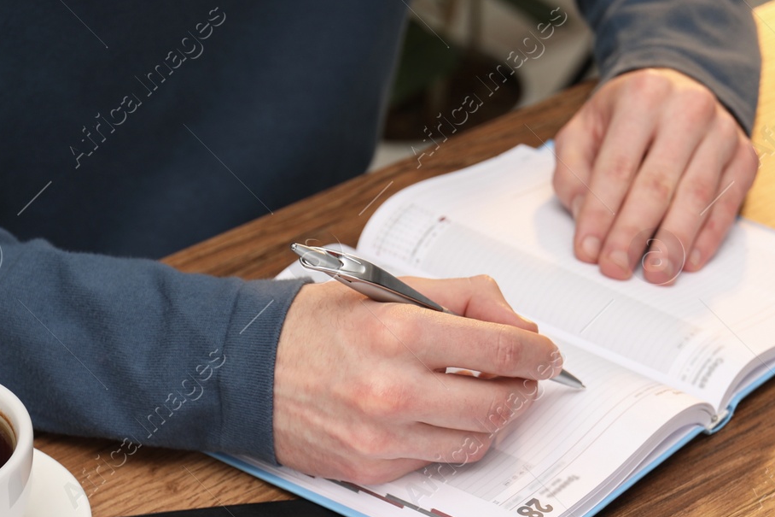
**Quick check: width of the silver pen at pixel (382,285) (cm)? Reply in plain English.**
Side to side, the width of the silver pen at pixel (382,285) is about 1.1 centimeters.

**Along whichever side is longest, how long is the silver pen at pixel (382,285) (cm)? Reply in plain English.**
In the real world, the longest dimension of the silver pen at pixel (382,285) is about 12.3 centimeters.

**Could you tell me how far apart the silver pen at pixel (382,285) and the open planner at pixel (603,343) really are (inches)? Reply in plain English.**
distance from the silver pen at pixel (382,285) to the open planner at pixel (603,343) is roughly 4.9 inches

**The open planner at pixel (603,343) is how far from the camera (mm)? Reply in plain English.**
The open planner at pixel (603,343) is at a depth of 705 millimeters.

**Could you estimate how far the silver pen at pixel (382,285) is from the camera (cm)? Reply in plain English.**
Measured from the camera, the silver pen at pixel (382,285) is 62.1 centimeters away.

